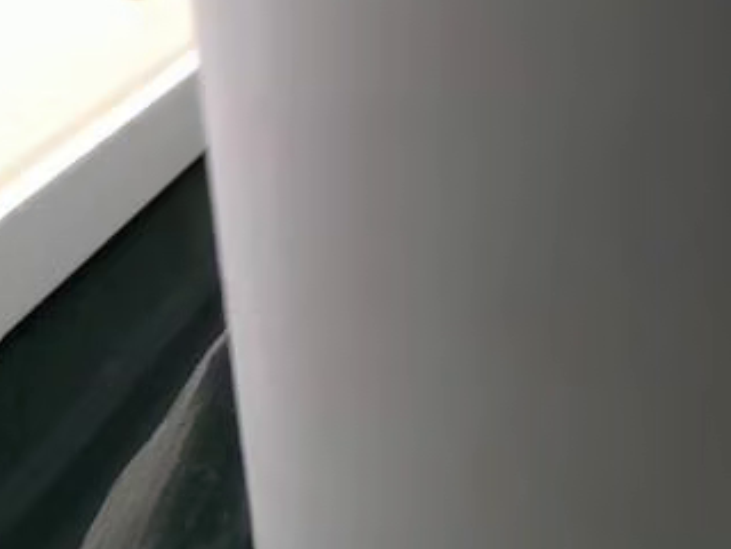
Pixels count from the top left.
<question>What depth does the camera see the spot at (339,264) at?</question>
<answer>About 59 millimetres</answer>
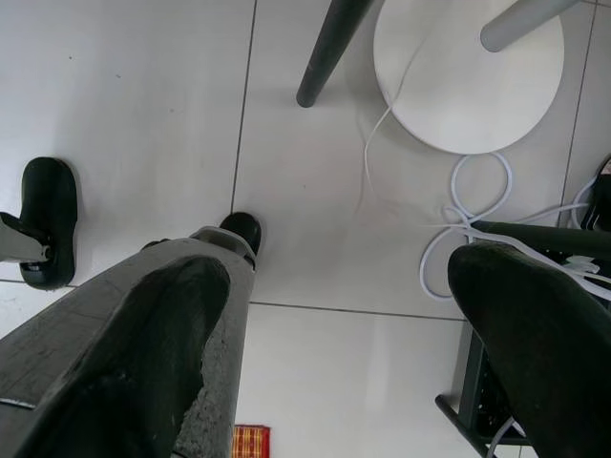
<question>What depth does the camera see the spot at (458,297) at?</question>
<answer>About 102 millimetres</answer>
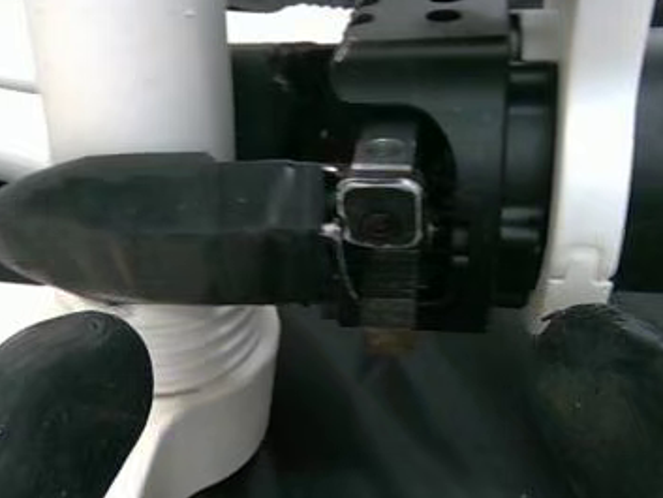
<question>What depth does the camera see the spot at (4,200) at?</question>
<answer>About 129 millimetres</answer>
